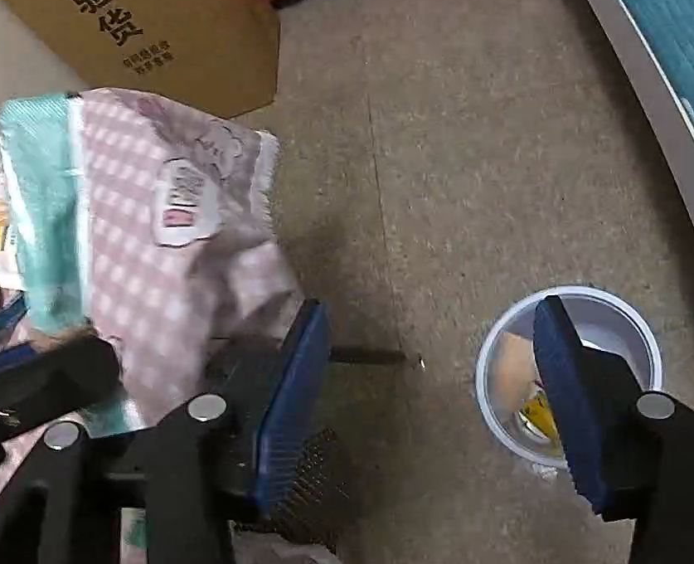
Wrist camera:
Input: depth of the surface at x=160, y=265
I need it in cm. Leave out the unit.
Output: 33.1
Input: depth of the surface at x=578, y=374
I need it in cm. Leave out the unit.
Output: 9.0
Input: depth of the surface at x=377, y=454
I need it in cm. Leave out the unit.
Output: 94.3
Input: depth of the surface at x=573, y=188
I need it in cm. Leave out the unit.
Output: 93.6
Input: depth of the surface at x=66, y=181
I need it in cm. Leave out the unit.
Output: 13.6
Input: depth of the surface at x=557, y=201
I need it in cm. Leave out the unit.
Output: 94.4
